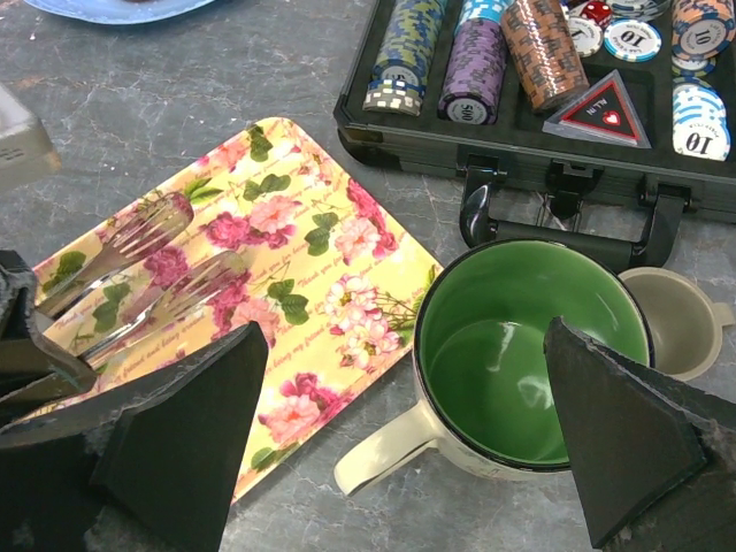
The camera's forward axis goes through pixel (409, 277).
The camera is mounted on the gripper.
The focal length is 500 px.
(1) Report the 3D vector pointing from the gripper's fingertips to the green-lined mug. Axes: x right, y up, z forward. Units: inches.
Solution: (2.4, 0.6, 4.6)
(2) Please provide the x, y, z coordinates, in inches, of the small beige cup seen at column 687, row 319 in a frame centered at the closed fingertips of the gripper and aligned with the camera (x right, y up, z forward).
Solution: (6.4, -0.3, 5.4)
